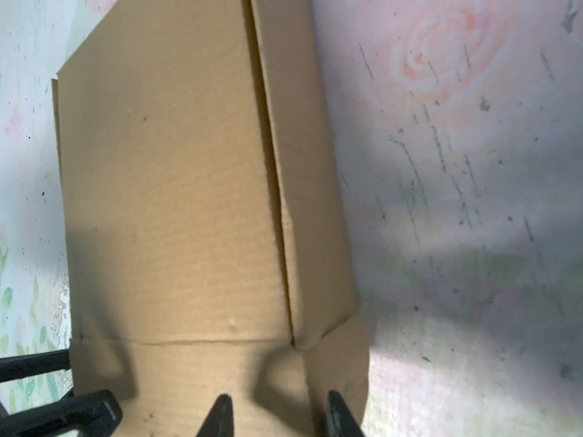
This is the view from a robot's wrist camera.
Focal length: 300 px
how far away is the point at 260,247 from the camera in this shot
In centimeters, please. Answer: 10.0 cm.
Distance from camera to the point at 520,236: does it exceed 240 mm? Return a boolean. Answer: False
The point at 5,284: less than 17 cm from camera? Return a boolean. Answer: False
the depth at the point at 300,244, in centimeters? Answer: 9.9 cm.
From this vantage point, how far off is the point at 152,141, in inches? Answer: 5.2 in.
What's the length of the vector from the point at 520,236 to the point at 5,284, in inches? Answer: 23.4 in.
